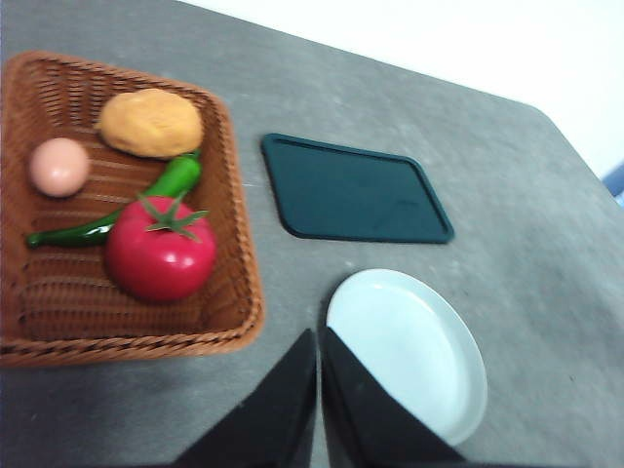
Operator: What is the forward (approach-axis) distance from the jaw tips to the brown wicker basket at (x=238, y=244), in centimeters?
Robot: 24.4
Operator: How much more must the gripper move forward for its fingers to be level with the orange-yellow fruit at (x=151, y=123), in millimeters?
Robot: 310
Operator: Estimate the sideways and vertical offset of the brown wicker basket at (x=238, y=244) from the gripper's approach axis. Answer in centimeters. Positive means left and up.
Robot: [7.0, -6.8]
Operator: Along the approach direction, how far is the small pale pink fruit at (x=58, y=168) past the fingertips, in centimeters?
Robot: 24.8
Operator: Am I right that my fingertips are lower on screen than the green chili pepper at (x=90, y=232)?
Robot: yes
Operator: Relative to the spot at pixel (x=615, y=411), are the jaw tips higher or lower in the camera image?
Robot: higher
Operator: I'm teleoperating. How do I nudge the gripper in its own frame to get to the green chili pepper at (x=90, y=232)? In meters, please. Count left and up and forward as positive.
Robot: [0.183, -0.051, 0.227]
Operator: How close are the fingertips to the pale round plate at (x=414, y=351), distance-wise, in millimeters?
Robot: 372
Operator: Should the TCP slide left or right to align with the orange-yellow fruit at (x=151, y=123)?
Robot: left
